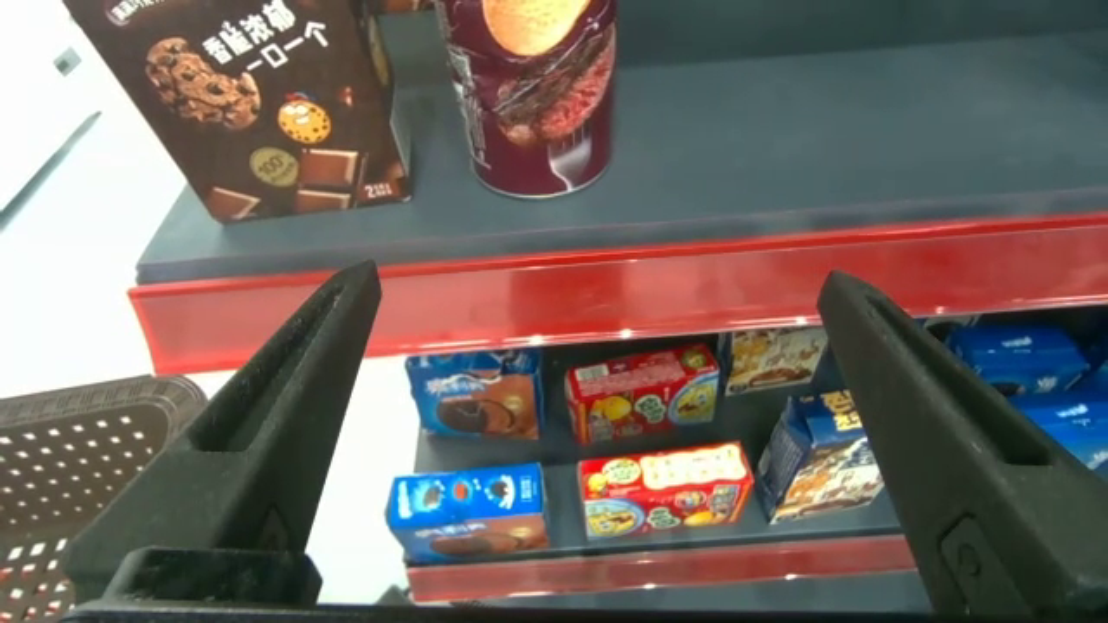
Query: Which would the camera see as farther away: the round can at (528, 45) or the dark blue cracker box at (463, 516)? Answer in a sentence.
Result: Of the two, the round can at (528, 45) and the dark blue cracker box at (463, 516), the farther is the dark blue cracker box.
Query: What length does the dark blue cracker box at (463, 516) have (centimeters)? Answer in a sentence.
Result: In the real world, the longest dimension of the dark blue cracker box at (463, 516) is about 13.4 cm.
